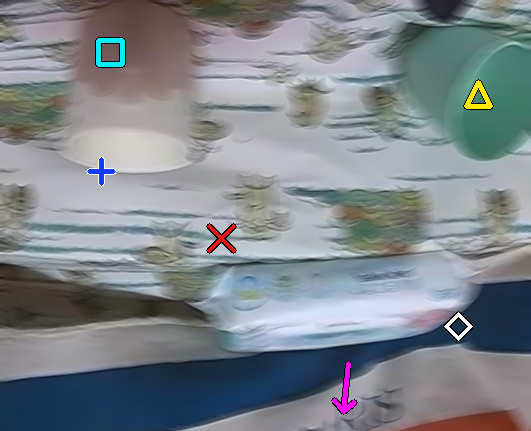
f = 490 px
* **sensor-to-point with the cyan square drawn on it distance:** 9.9 in.
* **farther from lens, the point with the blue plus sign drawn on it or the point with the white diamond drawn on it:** The point with the white diamond drawn on it.
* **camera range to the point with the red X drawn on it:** 14.0 in.
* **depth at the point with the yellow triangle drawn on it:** 13.3 in.
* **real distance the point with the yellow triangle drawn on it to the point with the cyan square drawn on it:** 10.5 in.
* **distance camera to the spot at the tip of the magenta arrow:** 16.9 in.
